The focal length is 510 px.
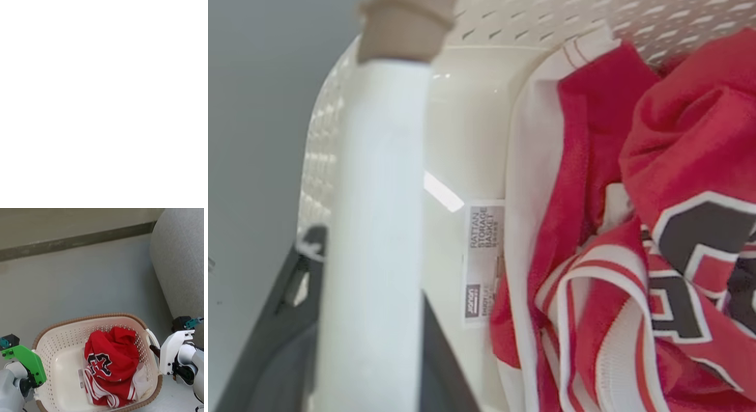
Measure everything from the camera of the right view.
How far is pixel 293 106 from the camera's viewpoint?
0.191 meters

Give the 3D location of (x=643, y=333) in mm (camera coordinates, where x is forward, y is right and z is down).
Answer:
(179, 49, 40)

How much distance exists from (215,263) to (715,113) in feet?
0.569

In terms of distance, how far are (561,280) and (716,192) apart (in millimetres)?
54

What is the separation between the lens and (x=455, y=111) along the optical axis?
0.670 feet

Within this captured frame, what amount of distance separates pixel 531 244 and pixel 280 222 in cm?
9.7

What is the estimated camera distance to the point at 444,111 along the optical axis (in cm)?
20.4

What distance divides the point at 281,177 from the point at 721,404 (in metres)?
0.179

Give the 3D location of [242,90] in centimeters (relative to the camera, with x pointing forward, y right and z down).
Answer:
(18.1, -9.1, -4.5)

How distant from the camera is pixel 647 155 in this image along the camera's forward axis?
176 mm

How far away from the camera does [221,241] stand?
0.601 feet

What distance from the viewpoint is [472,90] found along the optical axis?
0.205 metres

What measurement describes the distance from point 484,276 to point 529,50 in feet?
0.292

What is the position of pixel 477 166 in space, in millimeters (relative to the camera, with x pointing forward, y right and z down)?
(209, -3, -16)

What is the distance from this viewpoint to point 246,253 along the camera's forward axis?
0.188m

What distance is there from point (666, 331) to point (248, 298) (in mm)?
148

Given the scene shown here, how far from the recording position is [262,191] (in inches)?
7.43

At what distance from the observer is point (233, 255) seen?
186 millimetres
